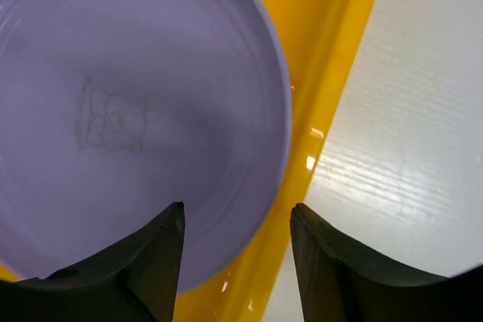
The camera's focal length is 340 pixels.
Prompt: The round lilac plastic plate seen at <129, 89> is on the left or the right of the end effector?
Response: My answer: left.

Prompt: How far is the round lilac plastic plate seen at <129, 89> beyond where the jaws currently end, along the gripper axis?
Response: The round lilac plastic plate seen at <129, 89> is 0.079 meters ahead.

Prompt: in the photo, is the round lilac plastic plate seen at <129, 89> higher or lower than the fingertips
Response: The round lilac plastic plate seen at <129, 89> is higher in the photo.

